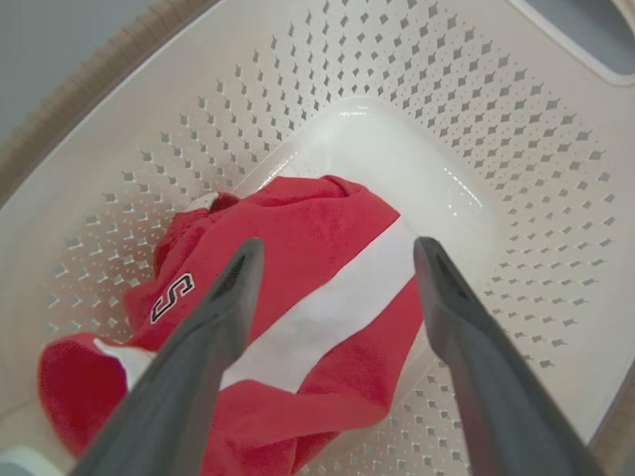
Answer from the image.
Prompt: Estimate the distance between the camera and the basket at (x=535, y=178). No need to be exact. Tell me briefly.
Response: The basket at (x=535, y=178) sits about 22 cm away.

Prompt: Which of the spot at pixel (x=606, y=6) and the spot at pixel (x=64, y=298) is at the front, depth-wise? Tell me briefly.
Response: It looks like the spot at pixel (x=64, y=298) is nearer.

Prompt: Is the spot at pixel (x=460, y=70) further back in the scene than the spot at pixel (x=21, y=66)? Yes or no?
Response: No

